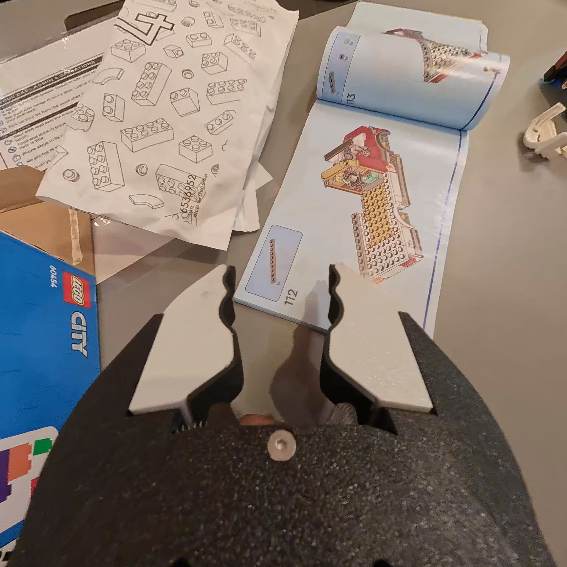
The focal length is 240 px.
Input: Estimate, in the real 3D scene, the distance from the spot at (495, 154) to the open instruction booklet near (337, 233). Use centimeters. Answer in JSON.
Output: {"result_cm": 15.0}
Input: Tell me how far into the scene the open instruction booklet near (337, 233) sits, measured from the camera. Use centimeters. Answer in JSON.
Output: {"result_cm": 17.1}
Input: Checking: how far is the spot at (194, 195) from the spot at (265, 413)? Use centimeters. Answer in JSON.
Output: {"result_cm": 14.0}
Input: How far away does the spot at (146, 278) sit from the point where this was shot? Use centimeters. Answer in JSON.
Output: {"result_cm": 16.8}
